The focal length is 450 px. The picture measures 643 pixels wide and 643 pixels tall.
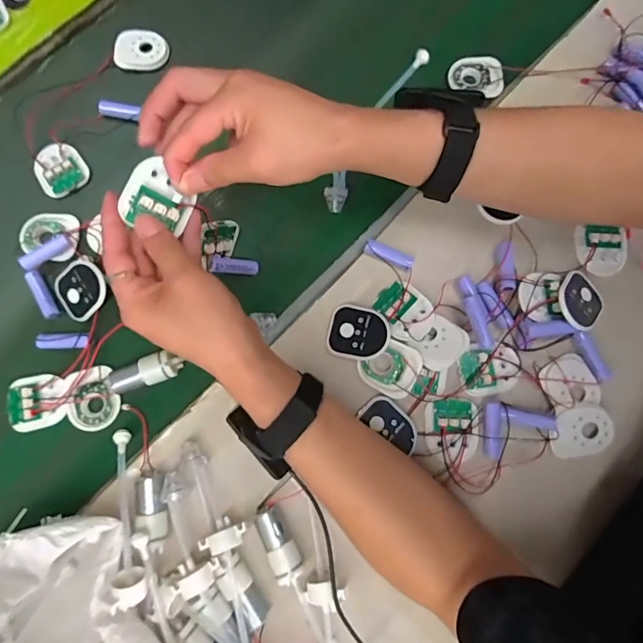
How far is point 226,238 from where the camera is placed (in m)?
0.411

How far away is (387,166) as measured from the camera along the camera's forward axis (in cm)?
33.3

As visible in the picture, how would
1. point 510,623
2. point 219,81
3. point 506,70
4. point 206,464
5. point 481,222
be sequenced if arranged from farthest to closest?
point 506,70, point 481,222, point 206,464, point 219,81, point 510,623

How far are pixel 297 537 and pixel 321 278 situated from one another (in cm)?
23.9

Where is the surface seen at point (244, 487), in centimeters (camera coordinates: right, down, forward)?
(-7.1, 15.3, 41.1)

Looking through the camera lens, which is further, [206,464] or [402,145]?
[206,464]

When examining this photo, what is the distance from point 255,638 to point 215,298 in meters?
0.290

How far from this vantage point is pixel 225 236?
0.410 metres

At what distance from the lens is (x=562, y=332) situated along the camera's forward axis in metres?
0.415

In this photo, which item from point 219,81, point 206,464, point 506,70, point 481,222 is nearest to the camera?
point 219,81

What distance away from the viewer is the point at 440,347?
0.408 metres

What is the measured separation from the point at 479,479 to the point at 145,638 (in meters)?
0.303

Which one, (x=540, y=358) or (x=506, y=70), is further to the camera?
(x=506, y=70)

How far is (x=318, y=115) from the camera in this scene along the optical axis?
30.0 cm

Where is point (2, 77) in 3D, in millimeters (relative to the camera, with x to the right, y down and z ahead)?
(-355, -272, 495)

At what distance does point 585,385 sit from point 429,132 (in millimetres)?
277

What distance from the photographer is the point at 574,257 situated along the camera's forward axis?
44.5 cm

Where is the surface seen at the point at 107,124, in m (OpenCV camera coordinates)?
(-0.234, -0.216, 0.487)

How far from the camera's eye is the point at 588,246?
442 millimetres

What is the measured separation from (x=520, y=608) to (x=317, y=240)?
1.147 ft

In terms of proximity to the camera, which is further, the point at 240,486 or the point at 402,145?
the point at 240,486

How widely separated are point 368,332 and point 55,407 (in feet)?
0.988

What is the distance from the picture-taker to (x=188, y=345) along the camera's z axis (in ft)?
1.024
